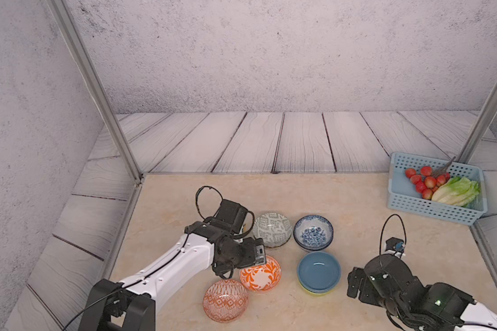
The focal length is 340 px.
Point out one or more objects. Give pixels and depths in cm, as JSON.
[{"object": "blue floral bowl", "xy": [312, 232], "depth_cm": 103.8}, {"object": "lime green bowl", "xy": [300, 283], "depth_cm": 89.8}, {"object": "plain blue bowl", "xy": [317, 272], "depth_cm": 92.6}]
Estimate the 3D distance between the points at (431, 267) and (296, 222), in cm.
42.0
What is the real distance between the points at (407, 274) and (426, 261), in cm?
47.5
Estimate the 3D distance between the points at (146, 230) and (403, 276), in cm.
81.5
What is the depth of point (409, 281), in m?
0.586
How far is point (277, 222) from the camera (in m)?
1.035
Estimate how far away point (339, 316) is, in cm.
89.6
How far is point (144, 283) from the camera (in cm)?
49.1
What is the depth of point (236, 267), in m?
0.795
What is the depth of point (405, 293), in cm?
57.8
